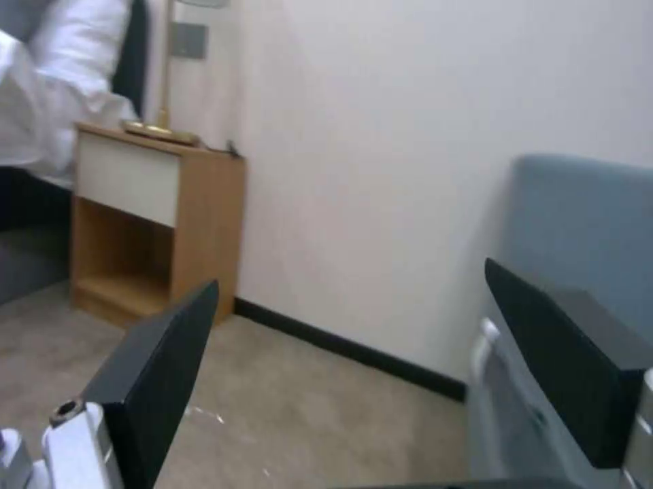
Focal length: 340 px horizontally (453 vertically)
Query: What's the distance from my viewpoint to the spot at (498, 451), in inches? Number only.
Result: 17.2
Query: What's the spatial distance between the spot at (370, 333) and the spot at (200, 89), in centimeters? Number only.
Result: 89.1
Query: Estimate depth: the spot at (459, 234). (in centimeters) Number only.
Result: 98.6
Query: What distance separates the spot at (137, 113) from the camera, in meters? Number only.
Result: 1.283
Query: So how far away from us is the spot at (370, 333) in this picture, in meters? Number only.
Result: 1.098
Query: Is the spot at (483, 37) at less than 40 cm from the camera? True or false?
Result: False
